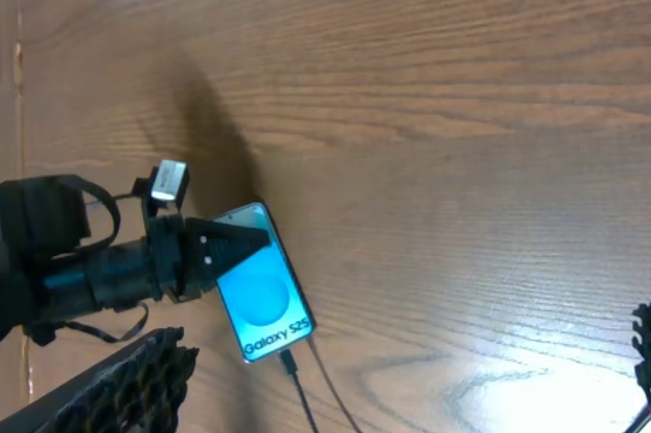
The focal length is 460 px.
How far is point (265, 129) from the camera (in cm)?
48.2
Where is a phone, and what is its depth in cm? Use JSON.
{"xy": [262, 295], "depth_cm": 45.1}
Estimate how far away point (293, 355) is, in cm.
46.7
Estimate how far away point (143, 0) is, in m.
0.593
